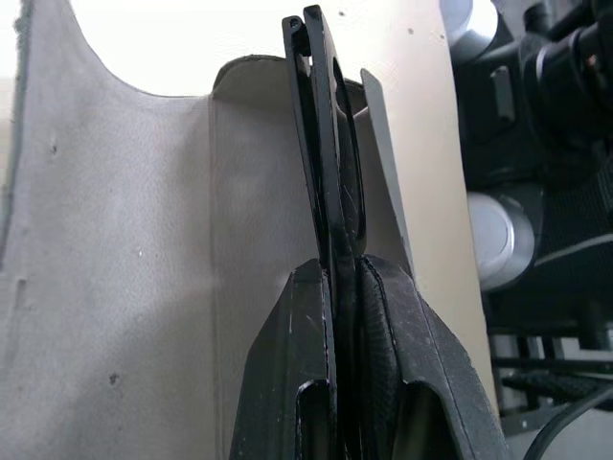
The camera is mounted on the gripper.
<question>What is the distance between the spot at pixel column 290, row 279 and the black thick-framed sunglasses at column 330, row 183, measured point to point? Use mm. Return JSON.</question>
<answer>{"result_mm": 23}</answer>
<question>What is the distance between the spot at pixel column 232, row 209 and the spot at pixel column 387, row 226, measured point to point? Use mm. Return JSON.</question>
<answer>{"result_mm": 47}</answer>
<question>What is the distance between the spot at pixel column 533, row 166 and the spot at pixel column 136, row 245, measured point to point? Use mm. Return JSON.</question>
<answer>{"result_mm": 309}</answer>
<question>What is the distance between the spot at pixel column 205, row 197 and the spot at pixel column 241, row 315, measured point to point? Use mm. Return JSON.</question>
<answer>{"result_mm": 35}</answer>
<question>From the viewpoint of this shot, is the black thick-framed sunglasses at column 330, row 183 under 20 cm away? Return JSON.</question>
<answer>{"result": true}</answer>
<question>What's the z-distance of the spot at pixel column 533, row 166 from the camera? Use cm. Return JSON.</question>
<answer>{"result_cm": 30.2}</answer>
